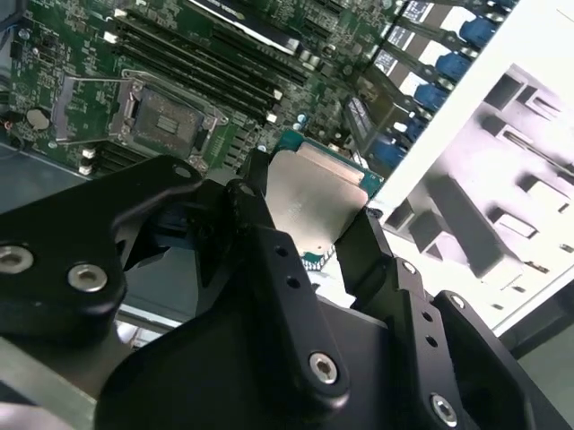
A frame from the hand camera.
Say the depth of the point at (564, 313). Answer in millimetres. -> 1698 millimetres
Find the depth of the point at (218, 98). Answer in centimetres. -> 33.0 centimetres
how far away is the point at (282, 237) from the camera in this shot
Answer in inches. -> 3.6 inches
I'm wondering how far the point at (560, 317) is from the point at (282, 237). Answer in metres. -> 2.165 metres
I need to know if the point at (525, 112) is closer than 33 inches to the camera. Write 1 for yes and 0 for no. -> 1
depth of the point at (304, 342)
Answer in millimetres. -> 64 millimetres
